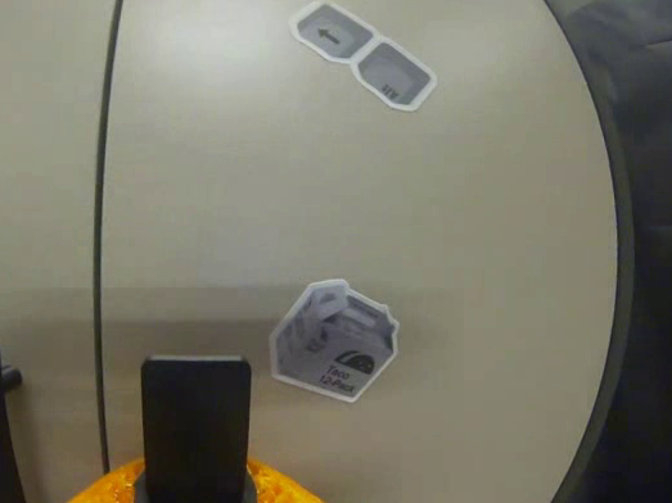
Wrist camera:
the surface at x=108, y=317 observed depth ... 119 millimetres
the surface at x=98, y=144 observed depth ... 121 millimetres
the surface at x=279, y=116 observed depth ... 140 millimetres
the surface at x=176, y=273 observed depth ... 127 millimetres
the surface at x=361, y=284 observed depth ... 146 millimetres
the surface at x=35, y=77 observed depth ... 114 millimetres
